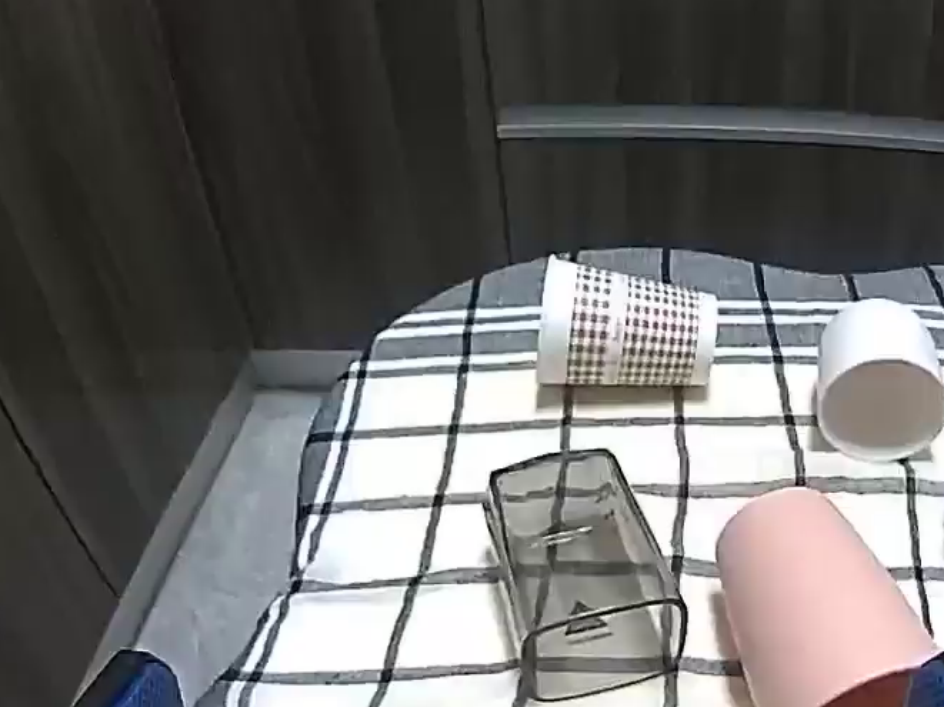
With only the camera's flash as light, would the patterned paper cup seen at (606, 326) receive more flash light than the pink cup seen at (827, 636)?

No

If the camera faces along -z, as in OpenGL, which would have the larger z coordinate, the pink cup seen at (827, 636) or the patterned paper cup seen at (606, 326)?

The pink cup

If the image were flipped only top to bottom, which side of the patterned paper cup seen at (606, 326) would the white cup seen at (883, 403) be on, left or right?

Right

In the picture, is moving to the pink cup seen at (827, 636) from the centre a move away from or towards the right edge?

Towards

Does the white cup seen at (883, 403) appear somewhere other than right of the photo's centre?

No

